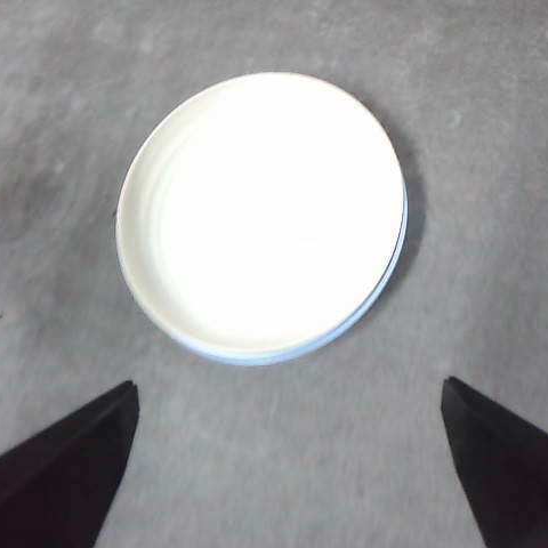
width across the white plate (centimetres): 21
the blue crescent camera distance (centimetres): 33
